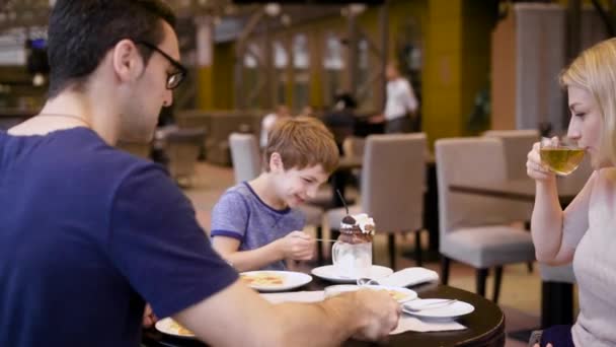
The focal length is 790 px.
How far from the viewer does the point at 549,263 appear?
7.02 feet

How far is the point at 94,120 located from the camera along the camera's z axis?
121 centimetres

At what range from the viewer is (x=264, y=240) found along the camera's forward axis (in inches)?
94.8

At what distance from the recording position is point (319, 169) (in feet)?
7.93

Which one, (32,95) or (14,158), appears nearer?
(14,158)

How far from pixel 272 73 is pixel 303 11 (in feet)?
12.9

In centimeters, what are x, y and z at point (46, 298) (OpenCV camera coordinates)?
(-36, 17, 108)

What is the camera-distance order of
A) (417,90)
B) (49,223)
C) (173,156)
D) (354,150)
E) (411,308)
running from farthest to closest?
(417,90), (173,156), (354,150), (411,308), (49,223)

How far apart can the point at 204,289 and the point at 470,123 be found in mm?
12302

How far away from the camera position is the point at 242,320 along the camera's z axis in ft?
3.59

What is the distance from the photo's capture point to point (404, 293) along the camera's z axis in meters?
1.78

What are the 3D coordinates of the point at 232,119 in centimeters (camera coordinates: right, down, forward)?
(-145, -104, 1522)

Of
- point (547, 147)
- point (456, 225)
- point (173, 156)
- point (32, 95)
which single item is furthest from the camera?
point (32, 95)

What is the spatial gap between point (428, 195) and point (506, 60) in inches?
190

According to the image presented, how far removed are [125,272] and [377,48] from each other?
51.3 ft

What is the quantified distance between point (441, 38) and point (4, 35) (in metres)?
20.1

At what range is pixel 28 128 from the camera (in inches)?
47.5

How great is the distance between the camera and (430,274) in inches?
77.1

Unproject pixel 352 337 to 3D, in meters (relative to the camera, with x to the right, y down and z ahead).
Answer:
(0.08, 0.31, 1.48)

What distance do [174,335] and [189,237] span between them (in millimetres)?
508

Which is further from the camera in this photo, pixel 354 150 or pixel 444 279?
pixel 354 150

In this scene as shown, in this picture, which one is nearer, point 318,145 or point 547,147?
point 547,147

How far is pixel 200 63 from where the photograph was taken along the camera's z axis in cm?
1780
